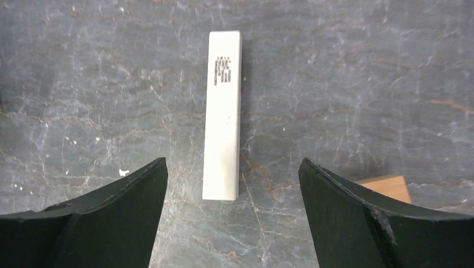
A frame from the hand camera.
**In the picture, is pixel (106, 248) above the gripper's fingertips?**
no

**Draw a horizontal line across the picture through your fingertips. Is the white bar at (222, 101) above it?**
yes

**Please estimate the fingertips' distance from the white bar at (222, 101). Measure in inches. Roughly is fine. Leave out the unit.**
3

